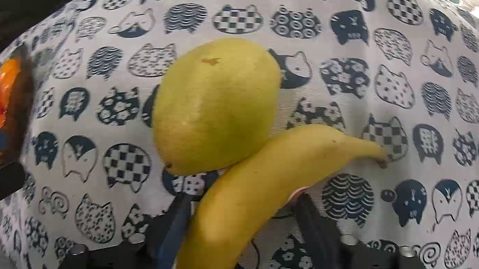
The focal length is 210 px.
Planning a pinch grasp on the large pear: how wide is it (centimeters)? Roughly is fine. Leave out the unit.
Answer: 6
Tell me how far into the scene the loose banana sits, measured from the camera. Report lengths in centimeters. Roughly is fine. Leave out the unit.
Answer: 10
